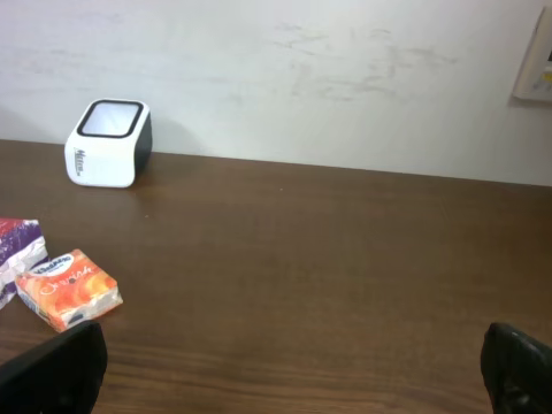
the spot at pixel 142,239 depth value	41.6 cm
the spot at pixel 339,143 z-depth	60.7 cm
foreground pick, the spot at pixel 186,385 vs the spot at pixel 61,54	The spot at pixel 186,385
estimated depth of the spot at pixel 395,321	33.0 cm
